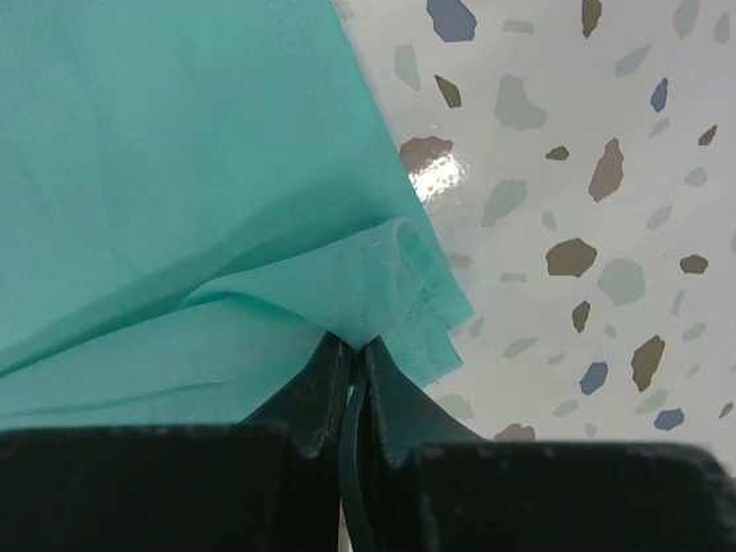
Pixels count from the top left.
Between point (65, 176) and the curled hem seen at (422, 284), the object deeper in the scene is the curled hem seen at (422, 284).
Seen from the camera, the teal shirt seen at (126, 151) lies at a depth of 16 cm.
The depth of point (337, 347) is 12 cm.
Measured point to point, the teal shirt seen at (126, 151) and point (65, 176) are 2 cm apart.
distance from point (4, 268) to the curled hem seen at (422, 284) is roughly 14 cm
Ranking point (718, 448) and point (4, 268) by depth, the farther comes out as point (718, 448).
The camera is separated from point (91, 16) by 14 cm.
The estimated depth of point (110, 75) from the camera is 15 cm.
